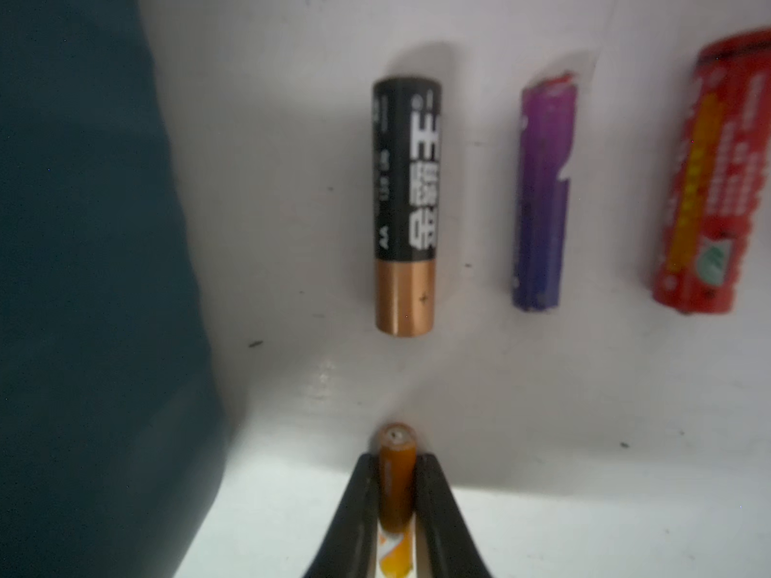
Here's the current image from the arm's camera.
**What's the distance between the gripper's fingertips and the orange battery at pixel (395, 480)? I need it in mm. Roughly is fine. Leave out the unit.**
11

